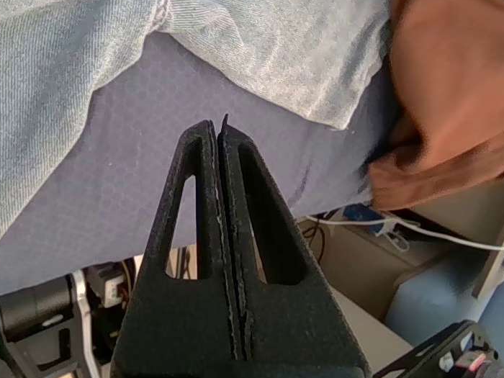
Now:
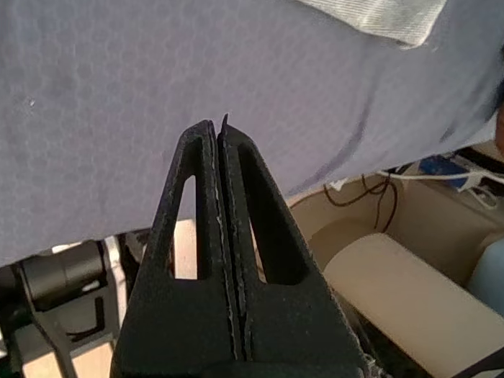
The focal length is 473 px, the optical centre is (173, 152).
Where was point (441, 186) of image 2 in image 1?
[362, 231]
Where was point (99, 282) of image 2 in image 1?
[62, 316]
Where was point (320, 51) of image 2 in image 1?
[280, 131]
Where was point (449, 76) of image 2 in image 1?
[362, 147]
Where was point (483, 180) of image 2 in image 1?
[396, 226]
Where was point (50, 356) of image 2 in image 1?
out of view
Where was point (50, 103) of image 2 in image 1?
[120, 163]
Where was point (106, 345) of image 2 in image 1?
[69, 375]
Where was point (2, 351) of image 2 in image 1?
out of view
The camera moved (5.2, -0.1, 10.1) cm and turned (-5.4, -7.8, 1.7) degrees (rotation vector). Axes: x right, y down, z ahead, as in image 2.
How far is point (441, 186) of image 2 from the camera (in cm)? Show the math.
In image 1: (362, 231)
Lens distortion: small
Without the rotation = (362, 231) rotated by (5.4, 7.8, -1.7) degrees = (441, 183)
Shift in y = 183 − 186 = -3 px, too small to triangulate
Estimated depth ≈ 133.3 cm
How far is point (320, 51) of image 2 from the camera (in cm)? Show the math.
In image 1: (280, 131)
Lens distortion: small
Without the rotation = (280, 131) rotated by (5.4, 7.8, -1.7) degrees = (350, 80)
Shift in x = 350 − 320 = 30 px
Pixels from centre = 350 − 173 = 177 px
Depth = (focal length × move right − pixels from centre × move ahead) ÷ shift = (473 × 5.2 − 177 × 10.1) ÷ 30 = (2459.6 − 1787.7) ÷ 30 = 671.9 ÷ 30 = 22.4 cm
